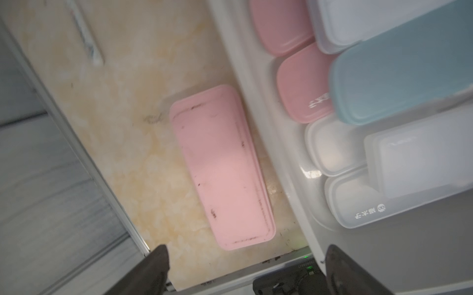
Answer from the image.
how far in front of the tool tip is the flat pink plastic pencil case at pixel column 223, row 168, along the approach 11.9 centimetres
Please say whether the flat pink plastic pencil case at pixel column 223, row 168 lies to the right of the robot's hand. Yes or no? no
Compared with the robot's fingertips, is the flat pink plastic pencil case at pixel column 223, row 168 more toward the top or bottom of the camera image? top
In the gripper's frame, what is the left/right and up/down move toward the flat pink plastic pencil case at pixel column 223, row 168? 2.4 centimetres to the left, then 2.1 centimetres down
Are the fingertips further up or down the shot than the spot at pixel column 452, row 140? down
